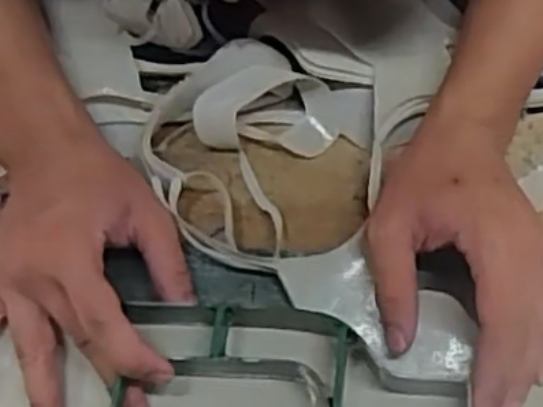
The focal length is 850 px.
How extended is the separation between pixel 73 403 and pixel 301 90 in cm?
21.9

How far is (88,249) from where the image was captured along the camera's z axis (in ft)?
1.395

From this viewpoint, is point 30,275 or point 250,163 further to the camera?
point 250,163

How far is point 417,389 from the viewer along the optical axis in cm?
42.8

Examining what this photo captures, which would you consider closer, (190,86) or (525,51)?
(525,51)

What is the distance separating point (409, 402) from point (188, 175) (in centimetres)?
17.6

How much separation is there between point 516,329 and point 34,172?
255 millimetres

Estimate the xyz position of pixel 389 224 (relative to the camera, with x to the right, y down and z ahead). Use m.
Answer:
(0.060, 0.011, 0.428)

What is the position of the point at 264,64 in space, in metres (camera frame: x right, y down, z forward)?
(-0.004, -0.082, 0.499)

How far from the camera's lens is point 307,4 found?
49.3 cm

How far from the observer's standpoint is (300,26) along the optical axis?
0.497m

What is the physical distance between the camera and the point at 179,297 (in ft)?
1.476

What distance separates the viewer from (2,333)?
0.459 meters

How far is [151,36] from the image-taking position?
1.654 ft

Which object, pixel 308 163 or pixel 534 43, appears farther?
pixel 308 163

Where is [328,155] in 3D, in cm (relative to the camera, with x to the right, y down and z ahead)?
(3.5, -2.9, 50.8)

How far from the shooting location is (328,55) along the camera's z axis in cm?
49.5

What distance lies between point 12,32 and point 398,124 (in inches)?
8.61

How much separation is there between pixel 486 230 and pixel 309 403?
12.6cm

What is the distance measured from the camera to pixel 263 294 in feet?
1.520

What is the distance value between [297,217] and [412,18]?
0.138 m
